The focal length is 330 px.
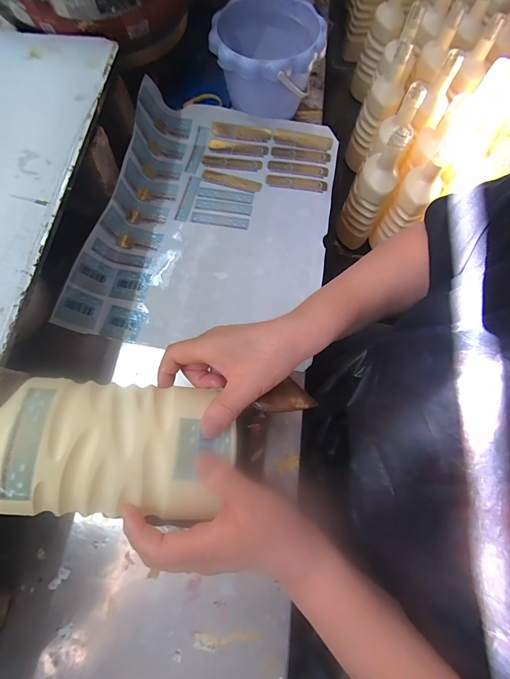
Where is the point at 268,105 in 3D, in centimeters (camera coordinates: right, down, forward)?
(2.0, -33.9, 48.2)

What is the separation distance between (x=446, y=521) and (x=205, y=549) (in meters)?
0.169

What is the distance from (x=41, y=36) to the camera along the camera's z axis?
40.4 cm

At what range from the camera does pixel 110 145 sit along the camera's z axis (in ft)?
1.334

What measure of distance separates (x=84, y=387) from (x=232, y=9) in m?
0.571

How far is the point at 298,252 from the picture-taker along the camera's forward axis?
18.23 inches

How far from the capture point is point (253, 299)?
1.452 feet

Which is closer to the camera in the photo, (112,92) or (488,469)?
(488,469)

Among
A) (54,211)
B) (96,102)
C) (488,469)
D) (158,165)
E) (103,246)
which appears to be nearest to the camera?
(488,469)

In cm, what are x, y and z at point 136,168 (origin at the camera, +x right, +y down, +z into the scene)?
(-16.8, -24.3, 47.2)

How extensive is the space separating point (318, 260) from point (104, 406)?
33.1cm

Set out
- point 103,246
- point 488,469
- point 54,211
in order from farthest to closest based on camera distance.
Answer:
point 103,246 > point 54,211 > point 488,469

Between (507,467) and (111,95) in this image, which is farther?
(111,95)

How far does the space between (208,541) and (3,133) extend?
1.509 feet

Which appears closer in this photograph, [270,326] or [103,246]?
[270,326]

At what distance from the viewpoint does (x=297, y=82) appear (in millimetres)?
447

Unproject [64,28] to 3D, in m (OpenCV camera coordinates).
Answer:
(-0.228, -0.371, 0.396)

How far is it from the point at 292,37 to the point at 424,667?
0.731 m

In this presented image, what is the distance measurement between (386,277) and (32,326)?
1.441 feet

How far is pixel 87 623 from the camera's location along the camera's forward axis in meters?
0.336

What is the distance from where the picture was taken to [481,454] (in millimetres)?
212

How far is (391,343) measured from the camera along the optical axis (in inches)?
11.68

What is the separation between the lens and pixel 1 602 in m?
0.325
